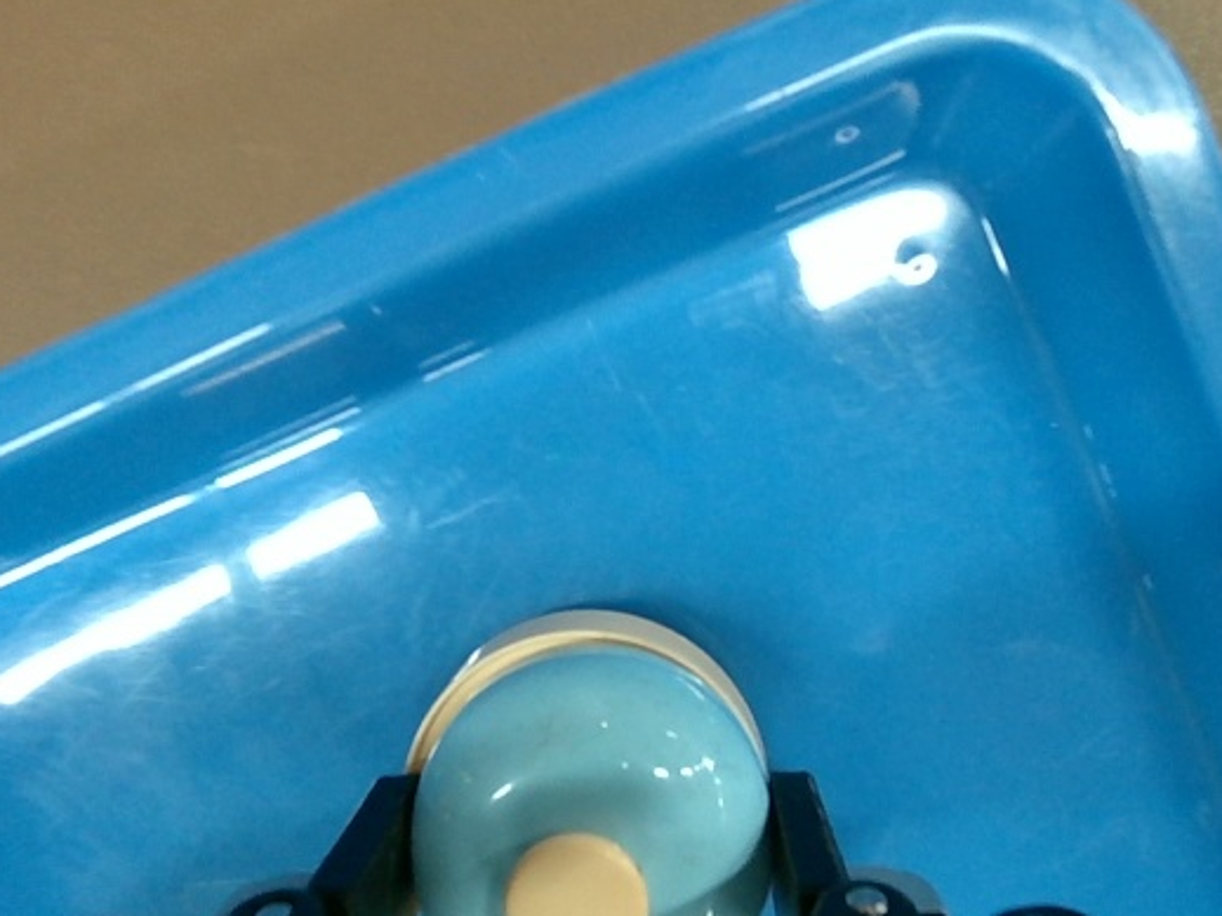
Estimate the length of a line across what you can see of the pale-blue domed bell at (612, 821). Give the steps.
Real size ≈ 5.3 cm
Endpoints: (412, 828), (765, 817)
Size in pixels = √((765 − 412)² + (828 − 817)²) = 353 px
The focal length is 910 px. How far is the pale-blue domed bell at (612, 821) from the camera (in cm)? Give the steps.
Distance from the camera = focal length × real size / size in pixels = 910 × 5.3 / 353 = 13.7 cm
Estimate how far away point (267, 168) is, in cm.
17.1
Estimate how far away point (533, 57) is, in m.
0.167
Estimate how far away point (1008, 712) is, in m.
0.167
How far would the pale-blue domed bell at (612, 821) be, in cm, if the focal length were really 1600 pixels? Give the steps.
Distance from the camera = focal length × real size / size in pixels = 1600 × 5.3 / 353 = 24.0 cm
